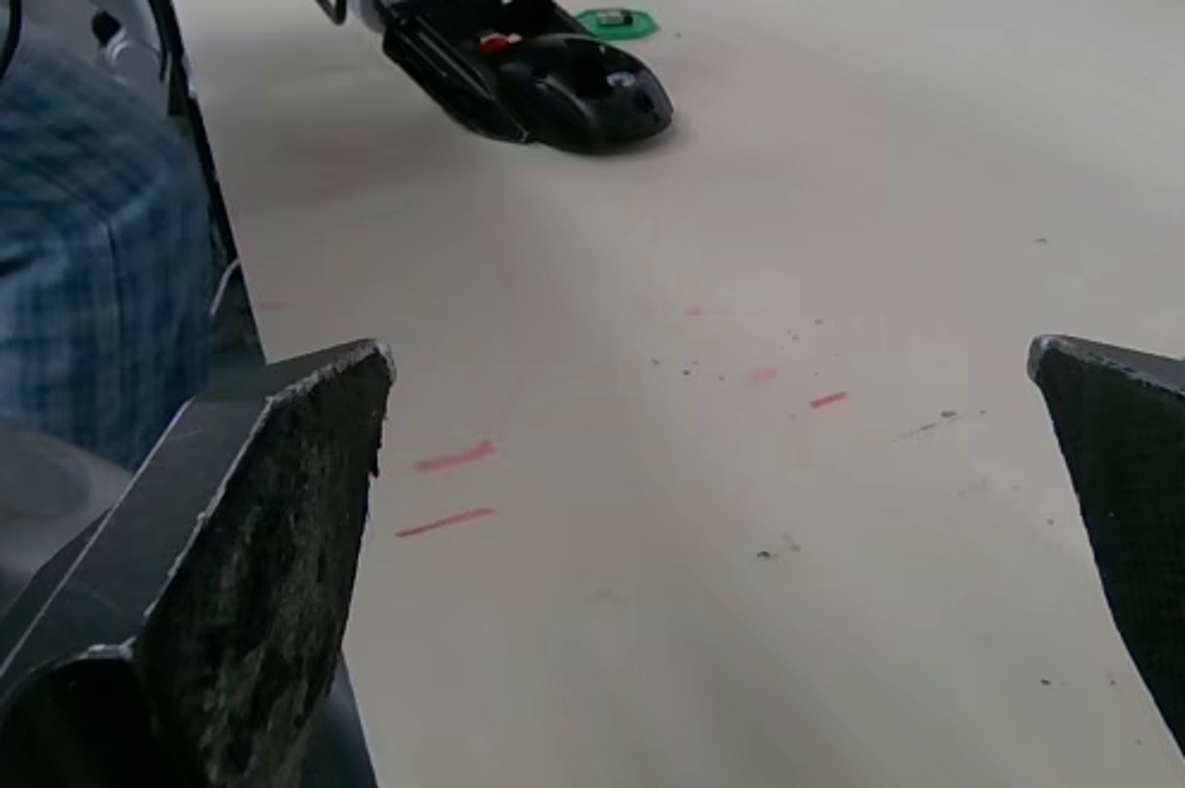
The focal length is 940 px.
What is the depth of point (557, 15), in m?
0.445
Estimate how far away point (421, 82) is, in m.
0.420
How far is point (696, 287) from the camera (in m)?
0.311
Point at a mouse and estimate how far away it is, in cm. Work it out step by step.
Position in the image: (588, 99)
Opposite edges: (513, 112), (648, 70)
Size in pixels = sqrt((648 - 513)**2 + (112 - 70)**2) = 141 px
Physical size ~ 6.1 cm
Depth = focal length * physical size / size in pixels = 940 * 6.1 / 141 = 40.7 cm
